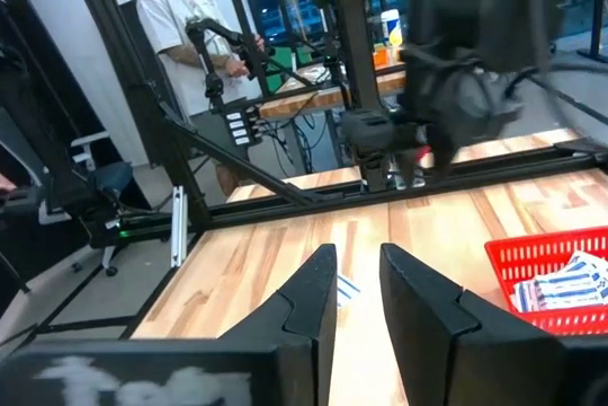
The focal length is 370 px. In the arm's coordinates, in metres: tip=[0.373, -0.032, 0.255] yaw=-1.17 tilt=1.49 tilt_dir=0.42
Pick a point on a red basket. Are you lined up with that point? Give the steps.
Red basket: pixel (527, 257)
Spot straight below the gripper: below the image
Gap right in the image ≈ 0.161 m
Gap up in the image ≈ 0.261 m
Image right, in the arm's axes = (cos(yaw), sin(yaw)) = (cos(-1.17), sin(-1.17)) = (0.390, -0.921)
Image up, in the arm's axes = (-sin(yaw), cos(yaw)) = (0.921, 0.390)
Move = gap right × image right + gap up × image up = 0.161 × (0.390, -0.921) + 0.261 × (0.921, 0.390) = (0.303, -0.046) m
Goal = tip + move = (0.373, -0.032) + (0.303, -0.046) = (0.676, -0.078) m
Distance to move = √(0.303² + (-0.046)²) = 0.306 m
Lined up (within 0.02 m)? 0.306 ≥ 0.02, so no
